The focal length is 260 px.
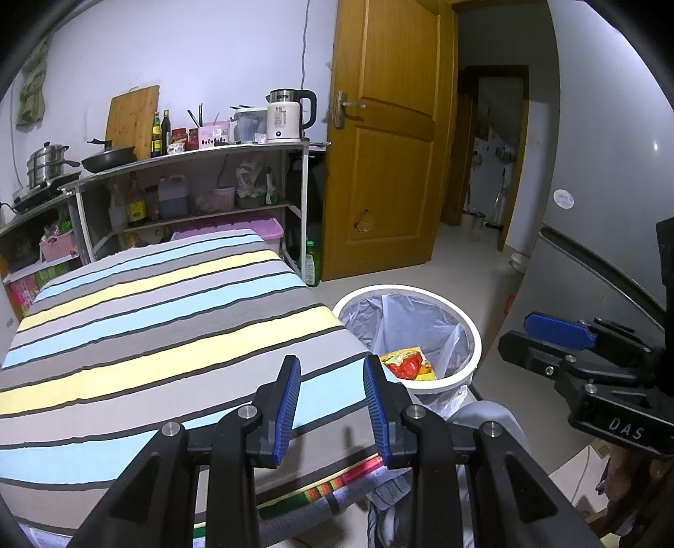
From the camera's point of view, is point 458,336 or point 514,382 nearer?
point 458,336

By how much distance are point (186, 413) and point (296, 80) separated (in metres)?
1.582

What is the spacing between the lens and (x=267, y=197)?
1240mm

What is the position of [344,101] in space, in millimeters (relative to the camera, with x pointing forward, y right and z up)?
(921, 48, 859)

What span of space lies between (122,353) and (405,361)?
1.455ft

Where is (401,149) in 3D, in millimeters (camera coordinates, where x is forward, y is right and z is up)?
(1183, 357, 769)

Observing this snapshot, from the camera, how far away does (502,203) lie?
2.952 metres

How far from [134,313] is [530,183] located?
8.902 ft

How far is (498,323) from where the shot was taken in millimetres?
1197

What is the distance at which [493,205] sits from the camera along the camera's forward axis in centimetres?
300.7

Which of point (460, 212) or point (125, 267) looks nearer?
point (125, 267)

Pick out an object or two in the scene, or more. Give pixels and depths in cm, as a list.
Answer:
- striped table [160,321]: 29.0 cm

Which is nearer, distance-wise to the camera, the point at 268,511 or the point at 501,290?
the point at 268,511

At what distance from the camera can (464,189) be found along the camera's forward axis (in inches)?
101.31

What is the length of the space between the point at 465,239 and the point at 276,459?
2.746m

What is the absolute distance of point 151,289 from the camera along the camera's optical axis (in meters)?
0.347

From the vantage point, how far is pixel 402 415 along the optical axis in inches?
3.01

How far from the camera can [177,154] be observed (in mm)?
712
